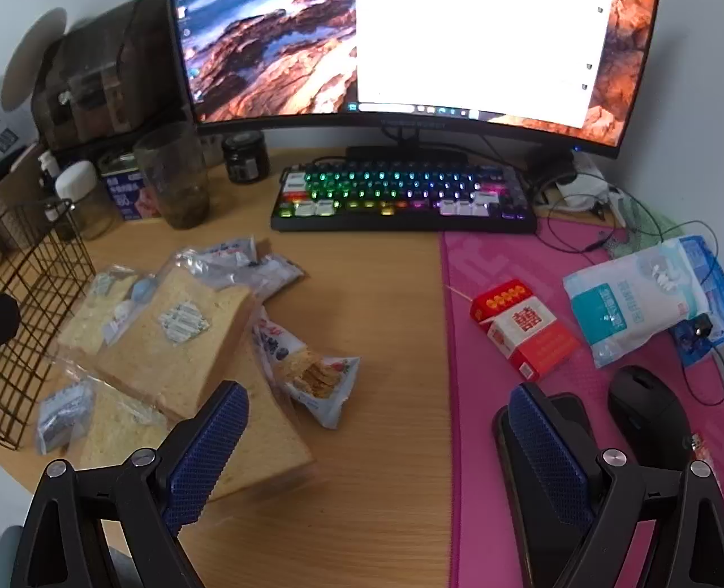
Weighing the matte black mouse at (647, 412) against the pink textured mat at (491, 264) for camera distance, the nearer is the matte black mouse.
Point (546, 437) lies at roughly 81 mm from the camera.
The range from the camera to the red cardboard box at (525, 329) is 265 mm.
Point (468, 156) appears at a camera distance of 516 mm.
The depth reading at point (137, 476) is 60 mm.
